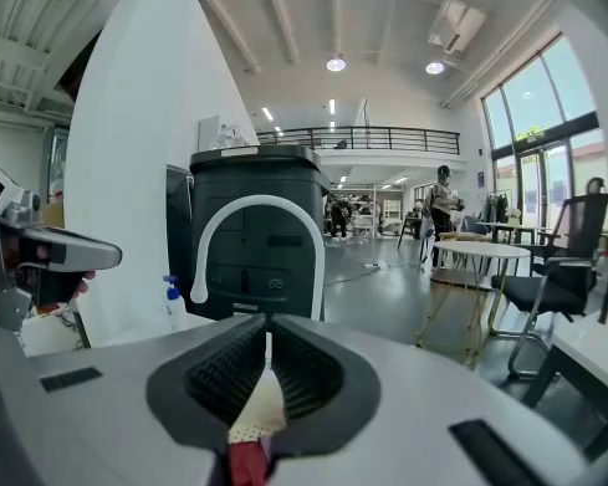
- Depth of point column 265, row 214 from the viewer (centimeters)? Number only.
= 62.0
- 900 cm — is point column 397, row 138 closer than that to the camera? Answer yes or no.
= yes
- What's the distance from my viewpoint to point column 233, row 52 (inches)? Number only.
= 135.6
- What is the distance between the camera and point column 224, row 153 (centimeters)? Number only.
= 53.0
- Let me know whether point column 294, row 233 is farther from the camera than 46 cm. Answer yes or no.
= yes
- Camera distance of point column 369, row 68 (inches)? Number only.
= 154.8
